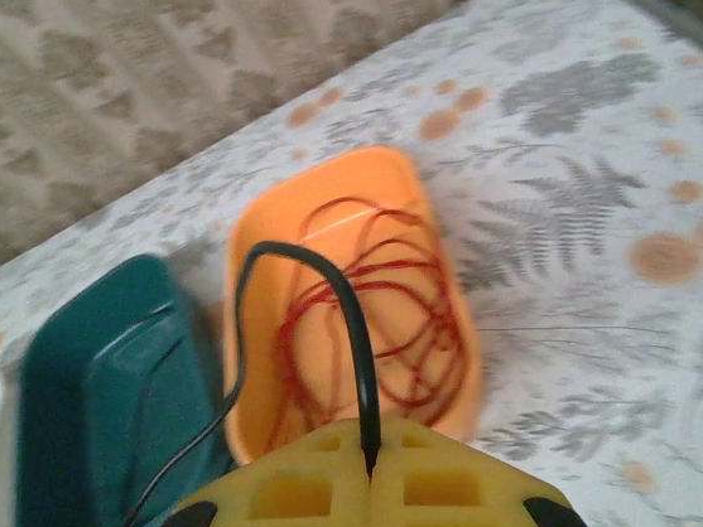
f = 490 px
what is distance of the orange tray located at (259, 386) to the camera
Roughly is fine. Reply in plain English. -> Along the camera's viewing axis, the orange tray located at (259, 386) is 35 centimeters out.
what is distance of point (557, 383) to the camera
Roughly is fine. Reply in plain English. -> Along the camera's viewing axis, point (557, 383) is 30 centimeters out.
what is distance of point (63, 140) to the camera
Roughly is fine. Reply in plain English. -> Along the camera's viewing axis, point (63, 140) is 59 centimeters out.
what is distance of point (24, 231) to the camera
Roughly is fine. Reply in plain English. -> Along the camera's viewing axis, point (24, 231) is 67 centimeters out.
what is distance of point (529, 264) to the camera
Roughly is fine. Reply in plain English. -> Along the camera's viewing axis, point (529, 264) is 36 centimeters out.
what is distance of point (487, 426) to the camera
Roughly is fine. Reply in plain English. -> Along the camera's viewing axis, point (487, 426) is 31 centimeters out.
